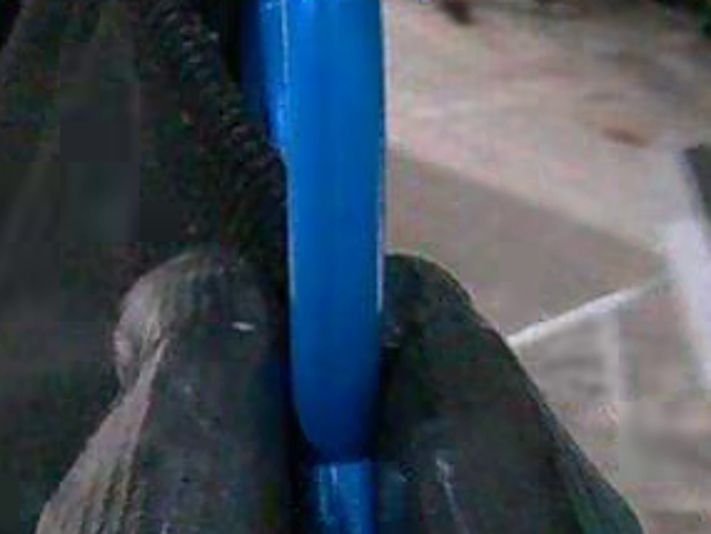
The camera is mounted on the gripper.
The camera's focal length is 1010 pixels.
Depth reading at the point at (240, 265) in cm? It's 8.1 centimetres away.
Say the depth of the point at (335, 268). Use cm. It's about 7.0 centimetres away.
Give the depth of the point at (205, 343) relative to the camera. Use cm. 7.1 centimetres, roughly.
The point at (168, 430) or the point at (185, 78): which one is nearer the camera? The point at (168, 430) is in front.
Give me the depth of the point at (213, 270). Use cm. Looks like 7.9 centimetres.
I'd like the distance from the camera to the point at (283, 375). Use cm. It's 7.3 centimetres away.
